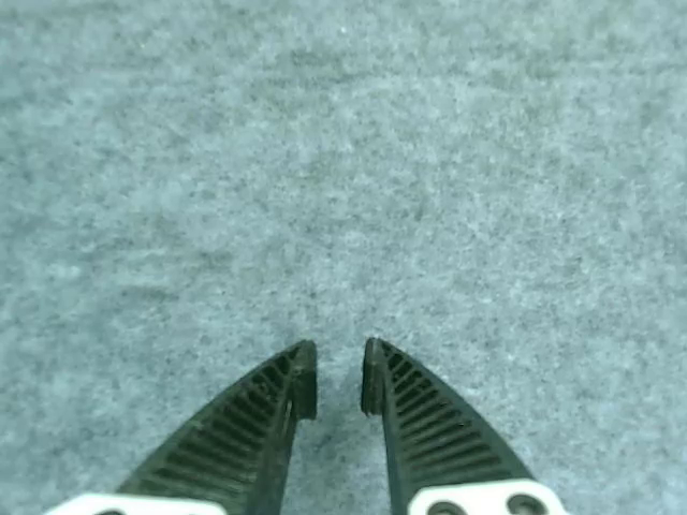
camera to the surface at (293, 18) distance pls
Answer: 19.0 cm.
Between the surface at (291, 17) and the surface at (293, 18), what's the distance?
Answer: 0.1 cm.
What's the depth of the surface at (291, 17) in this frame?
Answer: 19.0 cm.
